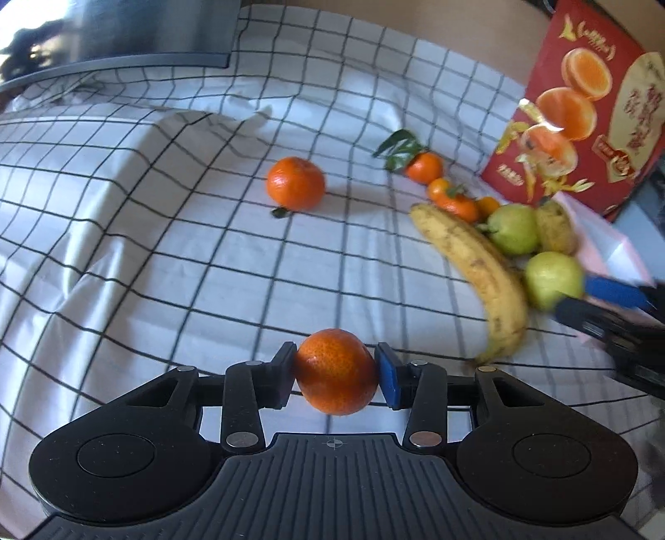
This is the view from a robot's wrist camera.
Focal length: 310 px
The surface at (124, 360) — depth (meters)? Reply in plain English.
Approximately 0.147 meters.

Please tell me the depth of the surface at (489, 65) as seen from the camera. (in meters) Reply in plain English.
Estimated at 0.337 meters.

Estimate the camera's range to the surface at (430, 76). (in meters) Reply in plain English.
0.367 meters or so.

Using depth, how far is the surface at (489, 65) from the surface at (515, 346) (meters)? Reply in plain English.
Roughly 0.396 meters in a straight line.

